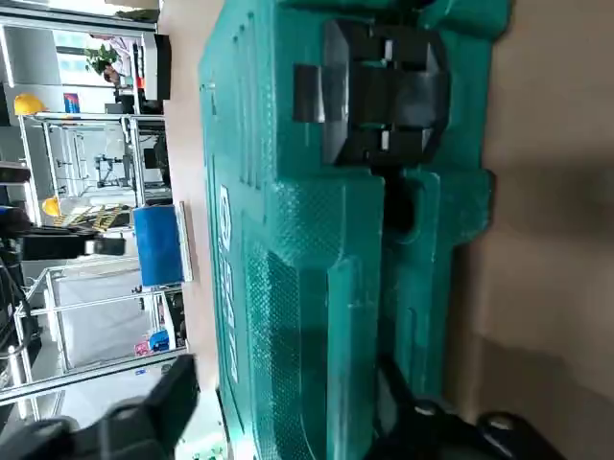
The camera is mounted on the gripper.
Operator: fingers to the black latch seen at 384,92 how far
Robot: 0.112 meters
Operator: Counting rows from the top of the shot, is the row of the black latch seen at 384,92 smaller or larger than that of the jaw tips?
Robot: smaller
